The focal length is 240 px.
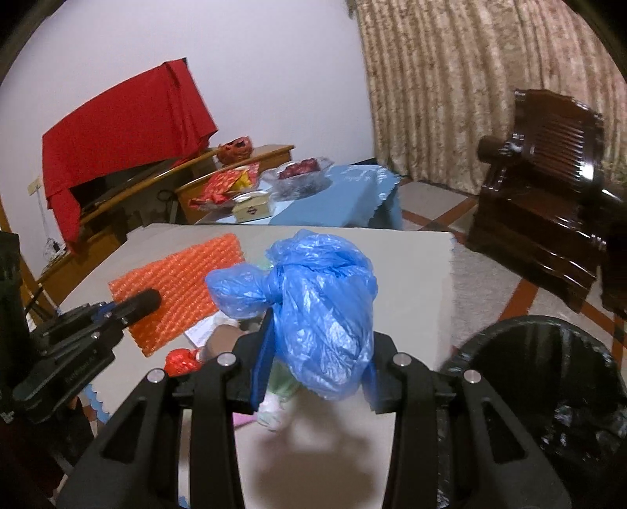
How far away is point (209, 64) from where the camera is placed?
1.234 metres

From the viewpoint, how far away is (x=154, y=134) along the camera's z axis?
41.84 inches

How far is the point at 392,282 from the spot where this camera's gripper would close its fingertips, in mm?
300

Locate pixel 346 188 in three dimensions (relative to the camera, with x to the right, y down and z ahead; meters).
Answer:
(0.113, -0.241, 0.815)

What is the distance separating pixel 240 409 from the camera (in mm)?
62

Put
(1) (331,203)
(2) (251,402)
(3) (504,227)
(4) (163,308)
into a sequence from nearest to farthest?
(2) (251,402)
(4) (163,308)
(1) (331,203)
(3) (504,227)

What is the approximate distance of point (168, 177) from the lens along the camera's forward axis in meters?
1.395

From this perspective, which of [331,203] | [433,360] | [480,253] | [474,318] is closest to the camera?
[433,360]

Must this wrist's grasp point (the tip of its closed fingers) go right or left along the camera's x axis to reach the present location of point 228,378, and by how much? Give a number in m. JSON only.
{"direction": "left", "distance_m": 0.030}

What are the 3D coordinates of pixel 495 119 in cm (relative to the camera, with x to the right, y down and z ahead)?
(138.2, -104.9, 120.2)

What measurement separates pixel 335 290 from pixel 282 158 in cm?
155.5

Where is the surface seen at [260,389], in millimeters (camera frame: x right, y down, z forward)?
(-18, 45, 72)

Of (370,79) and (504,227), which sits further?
(370,79)

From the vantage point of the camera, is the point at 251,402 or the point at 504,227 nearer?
the point at 251,402

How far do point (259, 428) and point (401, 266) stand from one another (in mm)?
354

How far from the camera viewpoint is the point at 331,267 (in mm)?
116

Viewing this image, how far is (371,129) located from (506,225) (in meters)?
1.893

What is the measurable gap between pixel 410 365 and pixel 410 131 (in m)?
2.384

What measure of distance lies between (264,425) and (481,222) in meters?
1.287

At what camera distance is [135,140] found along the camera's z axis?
1006 mm

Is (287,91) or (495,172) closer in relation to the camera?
(495,172)

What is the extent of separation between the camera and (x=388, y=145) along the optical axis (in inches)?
88.02

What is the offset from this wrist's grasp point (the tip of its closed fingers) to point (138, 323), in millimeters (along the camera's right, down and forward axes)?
(-137, 16, 15)

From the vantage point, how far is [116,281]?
0.448 feet

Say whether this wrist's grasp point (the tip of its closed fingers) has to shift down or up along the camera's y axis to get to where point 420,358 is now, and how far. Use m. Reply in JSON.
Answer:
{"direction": "down", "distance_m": 0.095}

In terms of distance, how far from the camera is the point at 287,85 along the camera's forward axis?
5.405 feet

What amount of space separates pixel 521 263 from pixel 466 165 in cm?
108.1
